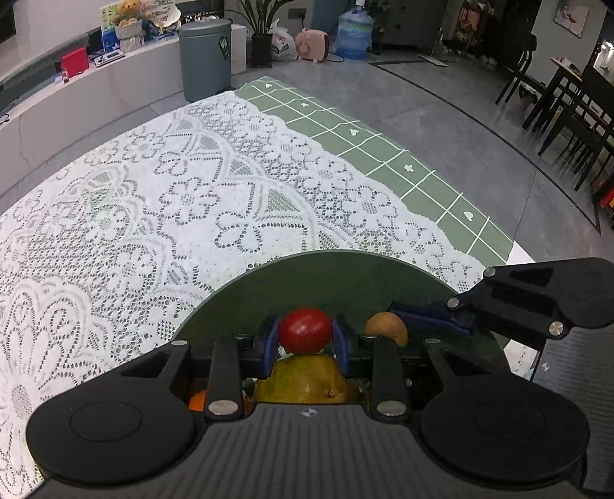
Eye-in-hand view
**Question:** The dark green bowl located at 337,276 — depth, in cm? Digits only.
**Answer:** 17

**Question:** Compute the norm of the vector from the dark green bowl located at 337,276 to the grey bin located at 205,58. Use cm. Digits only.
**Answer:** 131

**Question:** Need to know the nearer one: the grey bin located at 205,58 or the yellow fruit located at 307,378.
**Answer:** yellow fruit

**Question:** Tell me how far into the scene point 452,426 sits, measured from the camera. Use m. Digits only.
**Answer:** 0.05

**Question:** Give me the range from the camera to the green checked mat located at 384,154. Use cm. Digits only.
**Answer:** 36

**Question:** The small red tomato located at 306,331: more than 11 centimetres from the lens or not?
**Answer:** Yes.

